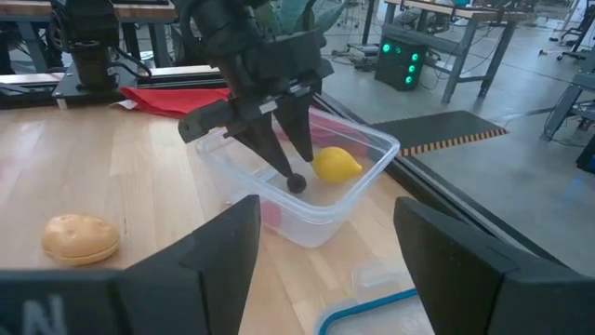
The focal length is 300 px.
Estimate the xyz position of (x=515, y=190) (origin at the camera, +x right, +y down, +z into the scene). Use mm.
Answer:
(1368, 162, 1857)

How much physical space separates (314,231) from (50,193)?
0.297 meters

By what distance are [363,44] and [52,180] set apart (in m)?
4.238

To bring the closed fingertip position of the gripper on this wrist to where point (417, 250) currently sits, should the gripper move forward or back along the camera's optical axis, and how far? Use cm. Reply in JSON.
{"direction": "back", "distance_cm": 2.1}

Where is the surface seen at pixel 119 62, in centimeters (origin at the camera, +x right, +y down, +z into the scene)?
(-32.3, -18.5, 54.2)

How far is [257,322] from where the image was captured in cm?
22.7

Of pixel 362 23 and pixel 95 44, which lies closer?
pixel 95 44

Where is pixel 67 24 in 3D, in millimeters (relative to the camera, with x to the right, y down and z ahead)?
(-351, -213, 454)

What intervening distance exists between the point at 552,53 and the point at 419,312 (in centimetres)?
666.0

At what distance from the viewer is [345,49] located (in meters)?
4.096

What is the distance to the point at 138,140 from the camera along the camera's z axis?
433 millimetres

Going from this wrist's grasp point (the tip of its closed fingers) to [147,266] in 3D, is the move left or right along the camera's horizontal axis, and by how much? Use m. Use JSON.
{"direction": "left", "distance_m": 0.041}

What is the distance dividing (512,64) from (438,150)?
3.441 meters

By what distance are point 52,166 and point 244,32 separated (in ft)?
0.976

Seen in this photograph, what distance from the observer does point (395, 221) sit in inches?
4.19

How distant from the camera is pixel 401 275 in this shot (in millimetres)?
271

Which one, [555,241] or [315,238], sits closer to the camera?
[315,238]

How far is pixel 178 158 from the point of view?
40.4 centimetres

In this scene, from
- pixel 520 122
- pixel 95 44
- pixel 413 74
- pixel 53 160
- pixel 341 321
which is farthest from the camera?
pixel 413 74

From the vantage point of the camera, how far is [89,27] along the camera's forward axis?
0.462 metres

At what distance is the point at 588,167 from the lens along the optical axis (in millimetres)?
2095

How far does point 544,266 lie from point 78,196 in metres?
0.396

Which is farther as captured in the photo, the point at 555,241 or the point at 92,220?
the point at 555,241

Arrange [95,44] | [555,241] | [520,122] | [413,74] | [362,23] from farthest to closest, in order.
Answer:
[362,23], [413,74], [520,122], [555,241], [95,44]

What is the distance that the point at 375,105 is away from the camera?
2.855 m

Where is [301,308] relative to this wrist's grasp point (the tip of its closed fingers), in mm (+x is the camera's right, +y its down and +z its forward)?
(-7, 97, 130)

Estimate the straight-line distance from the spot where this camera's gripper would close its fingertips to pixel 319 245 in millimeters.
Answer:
189
